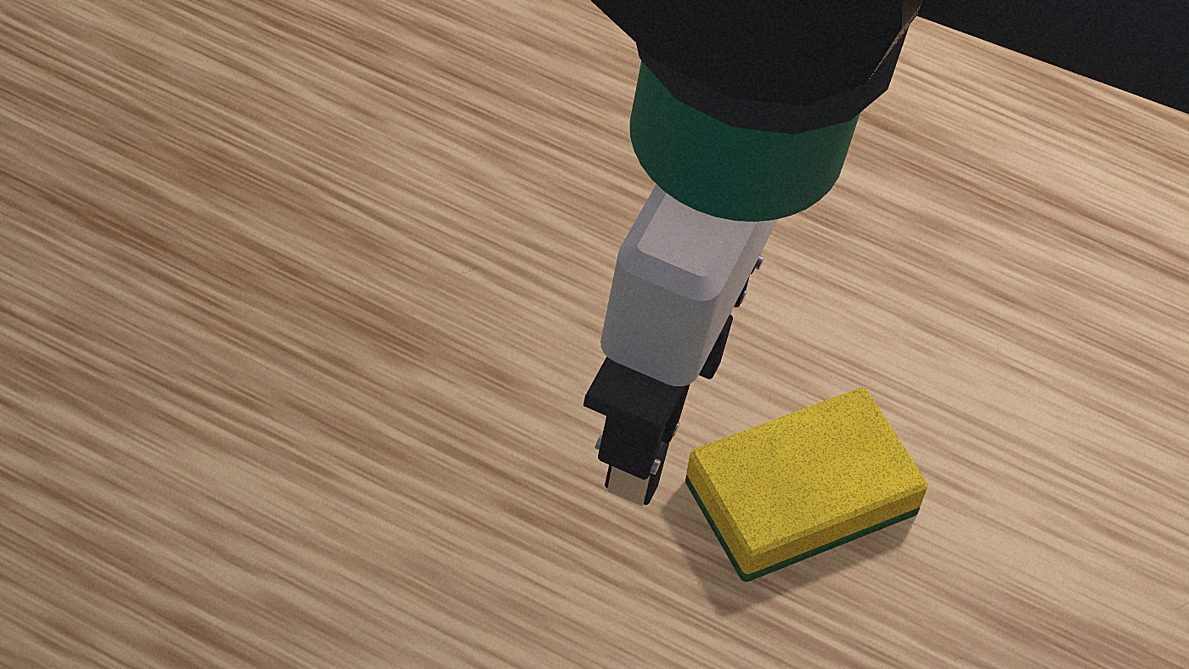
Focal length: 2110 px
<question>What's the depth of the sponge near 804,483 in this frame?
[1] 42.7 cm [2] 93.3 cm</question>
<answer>[2] 93.3 cm</answer>
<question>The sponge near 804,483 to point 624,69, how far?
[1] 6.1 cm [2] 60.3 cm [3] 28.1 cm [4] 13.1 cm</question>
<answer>[3] 28.1 cm</answer>
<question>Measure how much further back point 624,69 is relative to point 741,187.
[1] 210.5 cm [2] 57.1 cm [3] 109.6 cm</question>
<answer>[2] 57.1 cm</answer>
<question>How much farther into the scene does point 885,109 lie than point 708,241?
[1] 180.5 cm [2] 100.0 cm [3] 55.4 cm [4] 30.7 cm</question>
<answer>[3] 55.4 cm</answer>
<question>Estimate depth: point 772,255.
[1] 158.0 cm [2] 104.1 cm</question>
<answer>[2] 104.1 cm</answer>
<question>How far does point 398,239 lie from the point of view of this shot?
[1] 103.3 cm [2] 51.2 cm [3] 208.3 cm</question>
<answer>[1] 103.3 cm</answer>
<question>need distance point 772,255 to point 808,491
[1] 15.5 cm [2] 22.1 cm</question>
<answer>[1] 15.5 cm</answer>
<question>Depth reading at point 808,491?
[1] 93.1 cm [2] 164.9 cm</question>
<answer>[1] 93.1 cm</answer>
